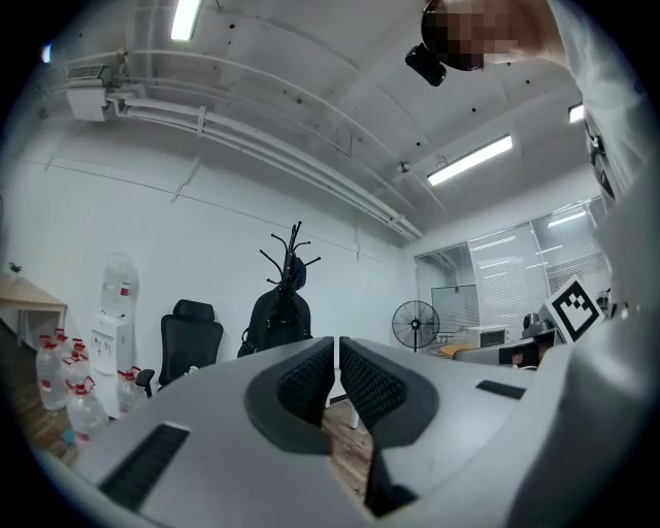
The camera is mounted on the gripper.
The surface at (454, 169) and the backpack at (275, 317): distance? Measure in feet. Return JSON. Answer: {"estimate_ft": 7.8}
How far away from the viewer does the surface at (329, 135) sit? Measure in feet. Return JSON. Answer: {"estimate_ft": 6.6}
